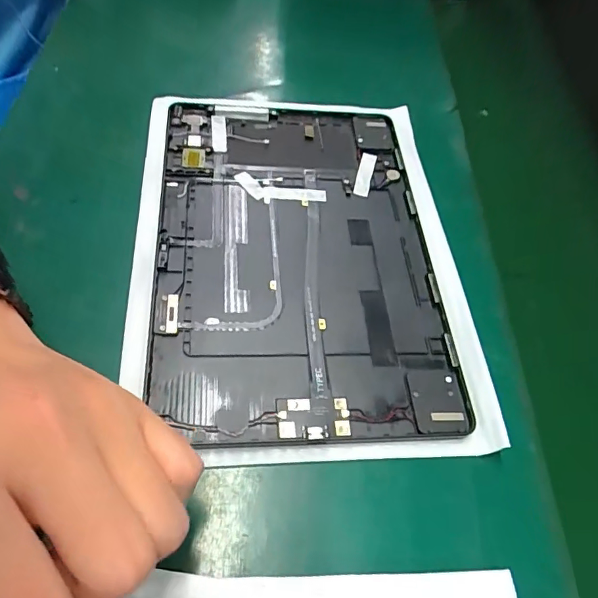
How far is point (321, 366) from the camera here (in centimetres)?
25.2

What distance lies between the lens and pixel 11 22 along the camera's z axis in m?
0.55

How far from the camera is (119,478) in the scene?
0.442 ft

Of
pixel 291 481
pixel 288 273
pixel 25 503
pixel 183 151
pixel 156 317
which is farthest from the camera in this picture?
pixel 183 151

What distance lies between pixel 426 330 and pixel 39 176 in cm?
26.3

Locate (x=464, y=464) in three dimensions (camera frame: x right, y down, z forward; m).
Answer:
(0.083, 0.083, 0.230)

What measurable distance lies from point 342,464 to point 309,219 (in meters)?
0.16

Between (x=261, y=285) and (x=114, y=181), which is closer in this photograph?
(x=261, y=285)

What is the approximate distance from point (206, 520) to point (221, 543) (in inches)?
0.48

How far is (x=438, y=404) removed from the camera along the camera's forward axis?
0.24 metres

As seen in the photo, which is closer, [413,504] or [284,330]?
[413,504]

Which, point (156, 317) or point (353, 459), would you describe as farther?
point (156, 317)

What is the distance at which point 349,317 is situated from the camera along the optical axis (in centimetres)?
27.3

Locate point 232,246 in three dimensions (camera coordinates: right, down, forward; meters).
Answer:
(-0.041, -0.032, 0.291)

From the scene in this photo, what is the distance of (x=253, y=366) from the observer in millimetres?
246

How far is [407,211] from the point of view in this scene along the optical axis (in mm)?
330

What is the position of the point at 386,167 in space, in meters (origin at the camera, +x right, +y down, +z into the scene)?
(0.064, -0.094, 0.350)

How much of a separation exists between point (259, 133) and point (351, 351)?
18.2 centimetres

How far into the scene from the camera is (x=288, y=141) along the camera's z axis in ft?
1.15

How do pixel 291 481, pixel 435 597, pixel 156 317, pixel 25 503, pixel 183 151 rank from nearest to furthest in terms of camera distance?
pixel 25 503
pixel 435 597
pixel 291 481
pixel 156 317
pixel 183 151

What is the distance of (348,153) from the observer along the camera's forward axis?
0.35m

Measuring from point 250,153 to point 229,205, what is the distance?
0.05 m

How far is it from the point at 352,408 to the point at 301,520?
0.06 metres
